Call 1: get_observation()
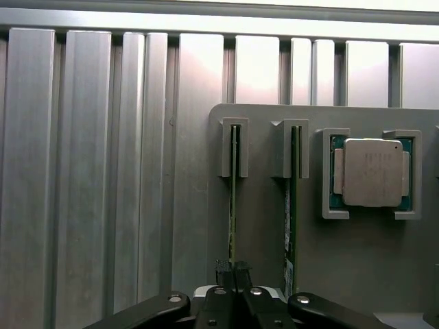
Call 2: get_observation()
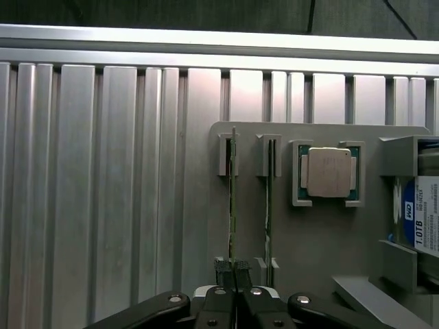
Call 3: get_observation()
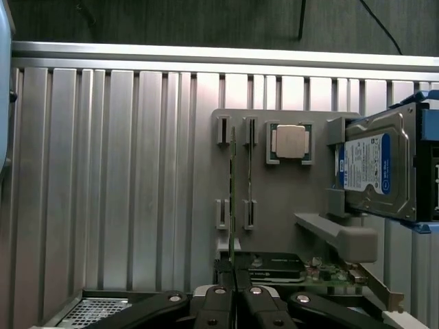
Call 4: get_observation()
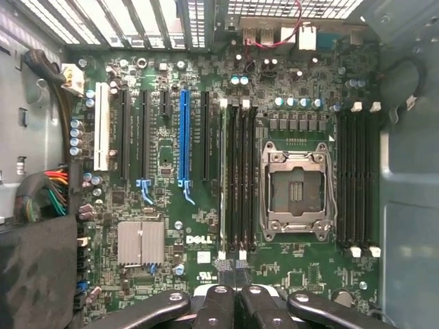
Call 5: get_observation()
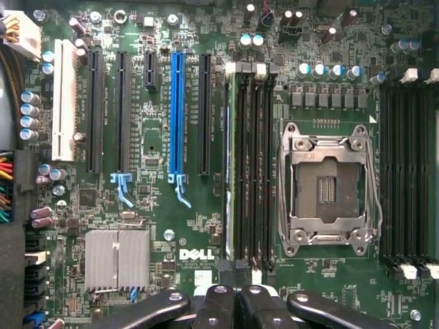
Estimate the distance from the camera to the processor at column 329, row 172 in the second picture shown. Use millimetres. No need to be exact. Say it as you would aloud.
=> two hundred thirty-four millimetres
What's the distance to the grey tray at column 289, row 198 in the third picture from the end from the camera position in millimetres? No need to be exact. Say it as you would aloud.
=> three hundred sixty-seven millimetres
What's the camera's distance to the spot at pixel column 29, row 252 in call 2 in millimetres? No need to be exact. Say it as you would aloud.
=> two hundred forty-nine millimetres
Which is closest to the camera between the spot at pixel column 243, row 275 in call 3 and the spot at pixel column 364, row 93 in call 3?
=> the spot at pixel column 243, row 275 in call 3
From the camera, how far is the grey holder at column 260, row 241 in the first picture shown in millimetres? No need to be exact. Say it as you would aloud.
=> one hundred eighty-one millimetres
